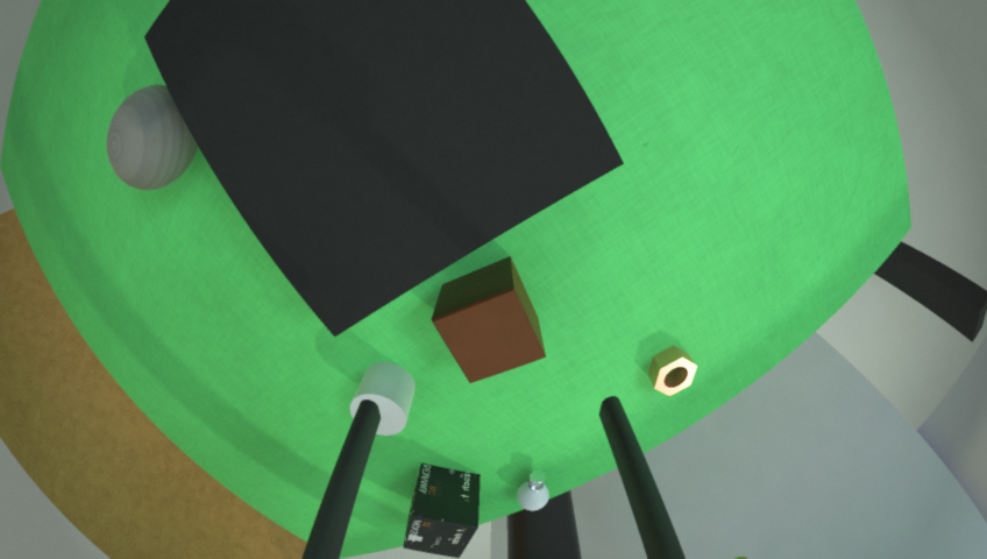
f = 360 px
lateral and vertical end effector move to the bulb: Right 3 centimeters and down 16 centimeters.
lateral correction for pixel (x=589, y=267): Right.
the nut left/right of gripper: Right.
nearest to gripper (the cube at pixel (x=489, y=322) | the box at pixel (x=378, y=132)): The cube.
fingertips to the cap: 10 centimeters.
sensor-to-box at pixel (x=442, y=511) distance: 21 centimeters.
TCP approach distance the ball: 5 centimeters.
